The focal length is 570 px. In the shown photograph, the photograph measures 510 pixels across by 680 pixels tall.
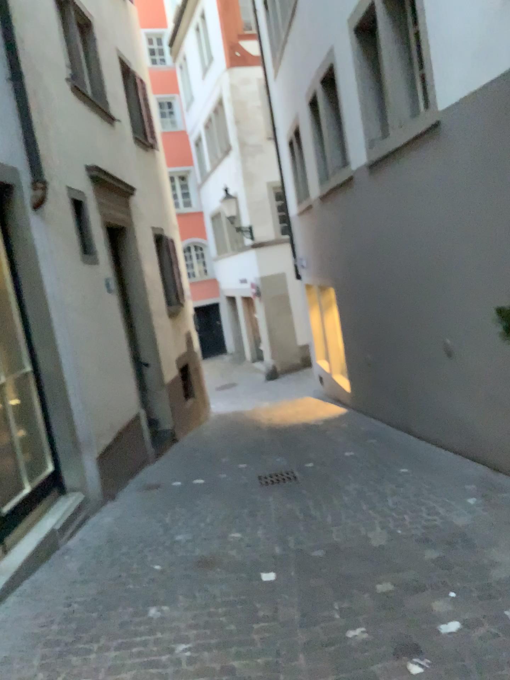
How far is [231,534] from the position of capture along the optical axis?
4074mm

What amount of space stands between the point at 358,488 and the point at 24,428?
268cm

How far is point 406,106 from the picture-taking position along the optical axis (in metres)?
4.83

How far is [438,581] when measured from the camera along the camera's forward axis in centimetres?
285

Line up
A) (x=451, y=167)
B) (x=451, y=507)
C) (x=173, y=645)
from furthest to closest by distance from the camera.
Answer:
(x=451, y=167)
(x=451, y=507)
(x=173, y=645)

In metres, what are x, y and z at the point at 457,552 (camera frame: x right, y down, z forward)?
(1.12, 1.21, 3.14)

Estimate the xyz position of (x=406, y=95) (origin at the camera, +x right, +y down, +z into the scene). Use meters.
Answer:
(1.29, -1.99, 4.81)

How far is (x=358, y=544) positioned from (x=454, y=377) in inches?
77.0

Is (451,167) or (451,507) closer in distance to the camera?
(451,507)

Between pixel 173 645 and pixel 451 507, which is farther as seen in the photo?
pixel 451 507

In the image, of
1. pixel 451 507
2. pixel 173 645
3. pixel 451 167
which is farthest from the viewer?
pixel 451 167

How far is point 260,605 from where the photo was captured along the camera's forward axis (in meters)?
2.93

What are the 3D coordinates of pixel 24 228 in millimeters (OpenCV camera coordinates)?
(-1858, -842, 4621)

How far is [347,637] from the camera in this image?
250cm

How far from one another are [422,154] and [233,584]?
11.7ft

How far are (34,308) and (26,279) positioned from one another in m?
0.25

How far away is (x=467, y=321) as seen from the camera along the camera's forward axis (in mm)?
4500

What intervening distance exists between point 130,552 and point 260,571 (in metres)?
1.07

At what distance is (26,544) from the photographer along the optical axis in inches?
159

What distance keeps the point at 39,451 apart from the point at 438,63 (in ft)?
14.2

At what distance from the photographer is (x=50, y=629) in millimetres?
2955

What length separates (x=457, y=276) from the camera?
178 inches
